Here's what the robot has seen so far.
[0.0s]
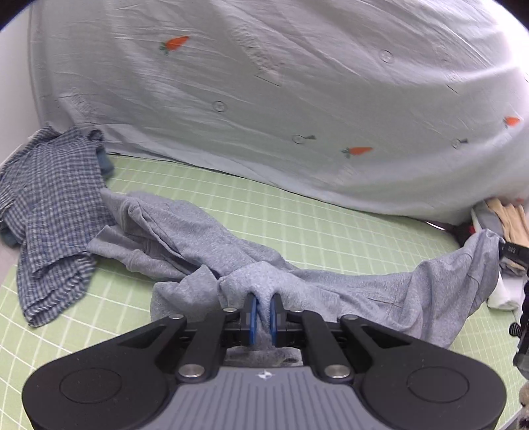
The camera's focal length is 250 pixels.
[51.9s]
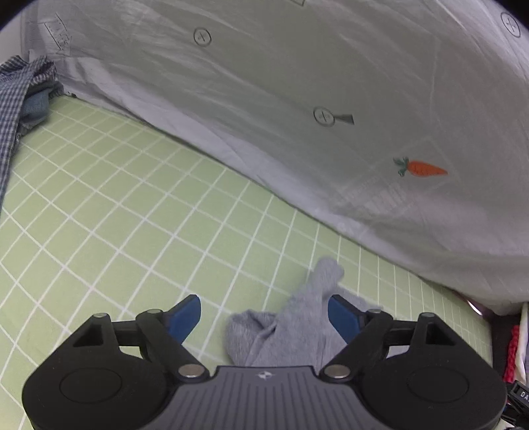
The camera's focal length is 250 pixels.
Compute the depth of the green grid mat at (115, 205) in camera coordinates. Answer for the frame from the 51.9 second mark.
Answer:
0.257 m
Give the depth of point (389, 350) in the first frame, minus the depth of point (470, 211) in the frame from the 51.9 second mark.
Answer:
-0.185 m
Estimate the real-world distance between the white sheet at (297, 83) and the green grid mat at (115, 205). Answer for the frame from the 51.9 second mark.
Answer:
0.253 m
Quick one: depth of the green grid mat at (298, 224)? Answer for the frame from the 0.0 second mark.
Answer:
0.513 m
